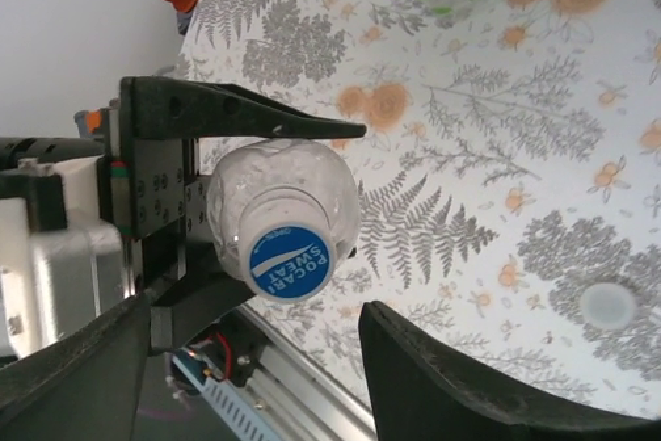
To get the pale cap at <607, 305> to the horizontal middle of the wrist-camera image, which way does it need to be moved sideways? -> left
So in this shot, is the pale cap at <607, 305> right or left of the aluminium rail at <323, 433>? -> right
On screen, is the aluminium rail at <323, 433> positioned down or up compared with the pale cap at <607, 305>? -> down
